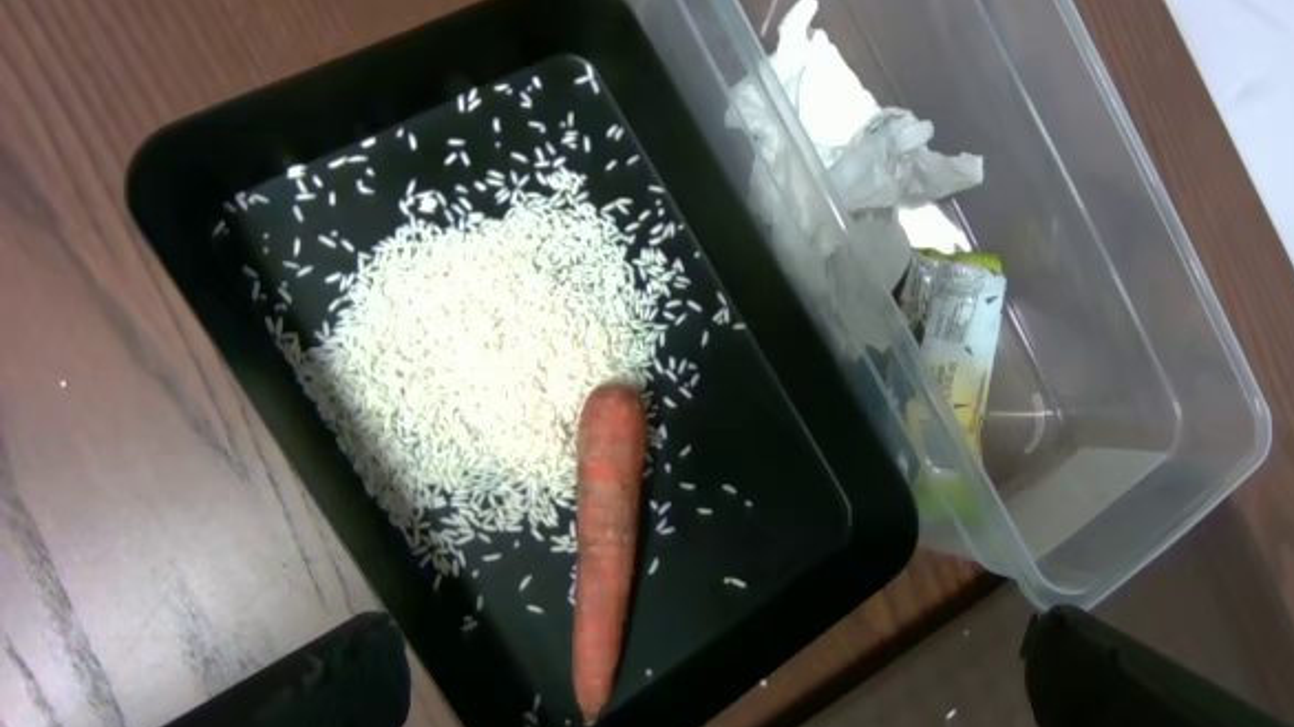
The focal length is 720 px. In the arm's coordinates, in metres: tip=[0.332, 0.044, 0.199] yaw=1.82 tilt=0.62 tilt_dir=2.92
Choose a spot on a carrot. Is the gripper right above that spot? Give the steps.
Carrot: at (610, 418)
Spot straight below the gripper: (552, 520)
Offset right in the picture ≈ 0.019 m
Offset up in the picture ≈ 0.041 m
Picture right, in the arm's axes = (cos(yaw), sin(yaw)) = (cos(1.82), sin(1.82)) = (-0.247, 0.969)
Picture up, in the arm's axes = (-sin(yaw), cos(yaw)) = (-0.969, -0.247)
Move = offset right · picture right + offset up · picture up = 0.019 · (-0.247, 0.969) + 0.041 · (-0.969, -0.247) = (-0.044, 0.008) m
Target = tip + move = (0.332, 0.044) + (-0.044, 0.008) = (0.288, 0.052) m
Length of the move = √((-0.044)² + 0.008²) = 0.045 m
Lined up (within 0.02 m)? 0.045 ≥ 0.02, so no
